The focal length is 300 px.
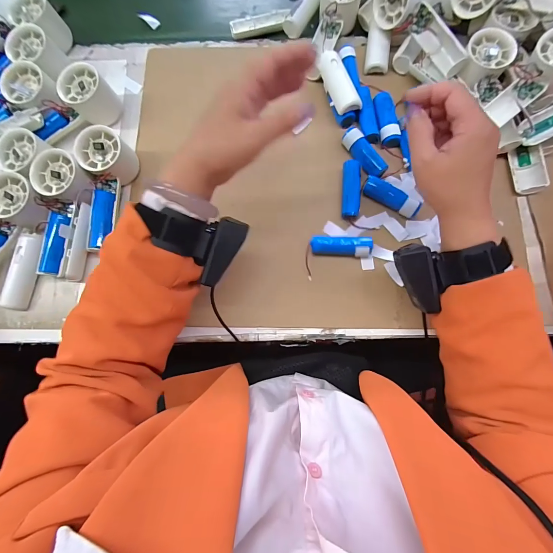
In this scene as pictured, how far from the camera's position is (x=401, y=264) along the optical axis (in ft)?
0.968

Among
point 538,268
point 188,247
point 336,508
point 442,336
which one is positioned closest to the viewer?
point 336,508

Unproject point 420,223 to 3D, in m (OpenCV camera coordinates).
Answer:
(0.184, -0.068, 0.381)

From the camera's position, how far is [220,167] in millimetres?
247

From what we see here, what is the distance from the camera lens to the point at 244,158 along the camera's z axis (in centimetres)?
25.1

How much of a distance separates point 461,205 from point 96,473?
340 millimetres

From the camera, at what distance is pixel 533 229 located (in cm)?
37.3

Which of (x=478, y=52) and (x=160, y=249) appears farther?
(x=478, y=52)

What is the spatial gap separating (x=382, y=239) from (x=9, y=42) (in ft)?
1.814

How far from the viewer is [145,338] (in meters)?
0.268

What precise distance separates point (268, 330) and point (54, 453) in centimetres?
22.1

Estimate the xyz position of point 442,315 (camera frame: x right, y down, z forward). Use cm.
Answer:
(16.9, 4.0, 30.3)

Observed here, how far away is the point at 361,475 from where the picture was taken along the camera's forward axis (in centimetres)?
23.3

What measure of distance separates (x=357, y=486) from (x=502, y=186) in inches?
15.55

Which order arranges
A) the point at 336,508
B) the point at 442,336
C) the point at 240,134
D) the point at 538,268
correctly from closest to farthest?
the point at 336,508 < the point at 240,134 < the point at 442,336 < the point at 538,268

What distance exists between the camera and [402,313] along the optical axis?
0.355 metres

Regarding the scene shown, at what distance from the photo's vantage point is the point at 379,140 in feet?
1.311

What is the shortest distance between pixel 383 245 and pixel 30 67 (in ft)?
1.664

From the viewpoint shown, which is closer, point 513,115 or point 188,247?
point 188,247

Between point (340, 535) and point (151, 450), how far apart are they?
134 millimetres

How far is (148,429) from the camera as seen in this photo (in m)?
0.231

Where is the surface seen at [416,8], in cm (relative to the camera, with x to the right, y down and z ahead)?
(18.0, -34.5, 38.3)

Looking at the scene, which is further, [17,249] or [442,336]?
[17,249]
